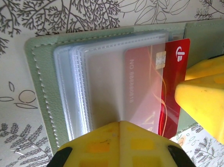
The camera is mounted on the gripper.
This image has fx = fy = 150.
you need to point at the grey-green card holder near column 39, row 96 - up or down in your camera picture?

up

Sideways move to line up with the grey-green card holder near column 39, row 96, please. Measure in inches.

1.6 left

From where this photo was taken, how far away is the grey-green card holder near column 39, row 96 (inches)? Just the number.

3.1

